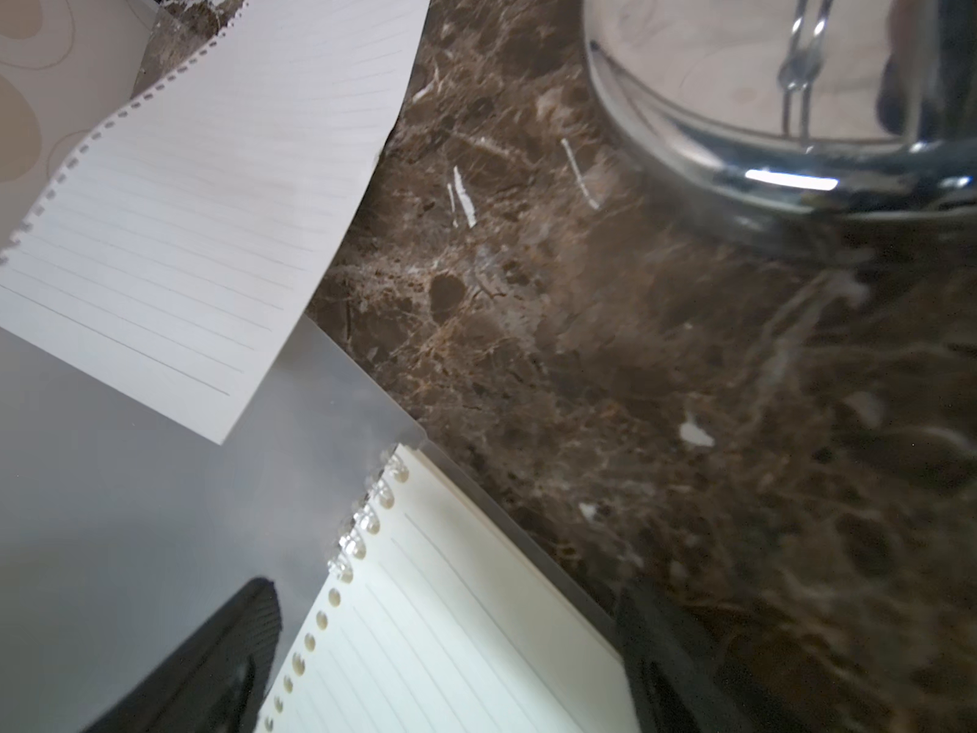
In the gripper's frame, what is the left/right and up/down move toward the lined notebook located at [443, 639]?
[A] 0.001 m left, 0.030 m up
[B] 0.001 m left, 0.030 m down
B
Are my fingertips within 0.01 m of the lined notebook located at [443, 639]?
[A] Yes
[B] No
B
